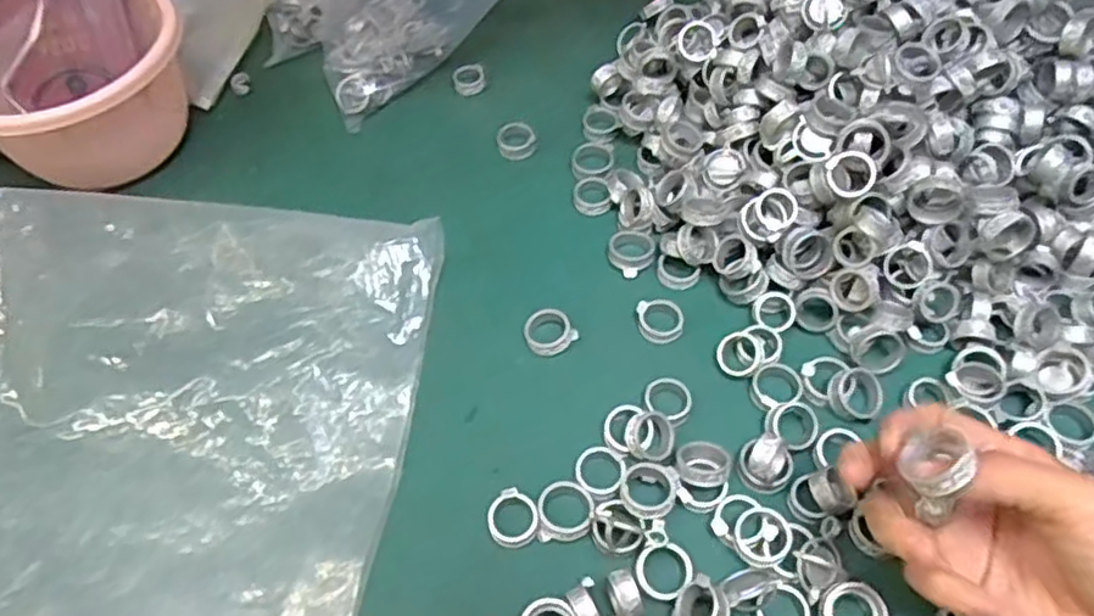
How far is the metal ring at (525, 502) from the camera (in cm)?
38.5
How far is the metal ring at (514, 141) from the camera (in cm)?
53.6
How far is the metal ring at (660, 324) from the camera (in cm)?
45.1
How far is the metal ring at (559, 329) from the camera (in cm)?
44.8
